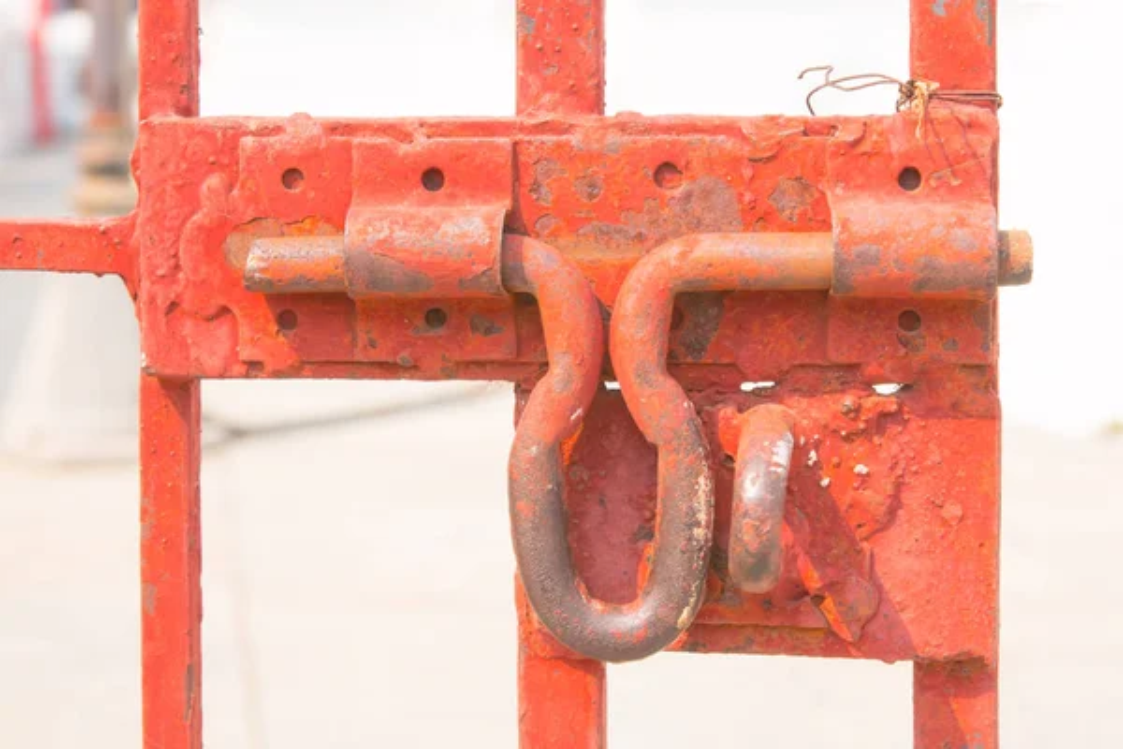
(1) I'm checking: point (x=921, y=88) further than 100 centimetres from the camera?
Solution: no
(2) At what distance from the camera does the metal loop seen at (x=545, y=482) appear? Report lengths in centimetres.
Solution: 61.6 centimetres
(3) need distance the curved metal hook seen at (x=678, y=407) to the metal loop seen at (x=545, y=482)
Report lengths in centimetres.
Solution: 4.2 centimetres
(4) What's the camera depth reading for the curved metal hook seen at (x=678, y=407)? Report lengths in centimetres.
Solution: 61.3 centimetres
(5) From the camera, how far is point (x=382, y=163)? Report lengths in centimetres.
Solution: 63.8 centimetres
